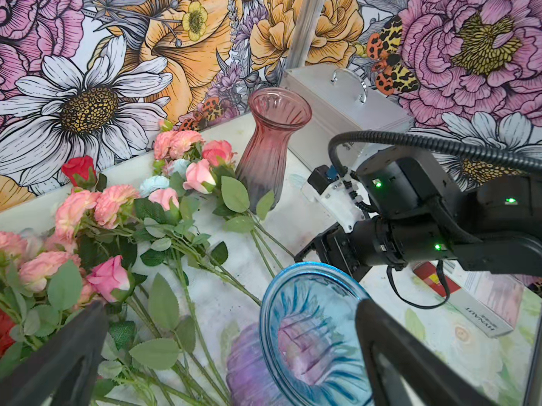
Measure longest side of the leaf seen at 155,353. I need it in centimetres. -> 5.1 centimetres
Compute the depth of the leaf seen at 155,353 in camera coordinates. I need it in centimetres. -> 30.2 centimetres
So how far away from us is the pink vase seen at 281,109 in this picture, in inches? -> 15.7 inches
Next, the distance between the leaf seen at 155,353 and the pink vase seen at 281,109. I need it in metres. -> 0.352 metres
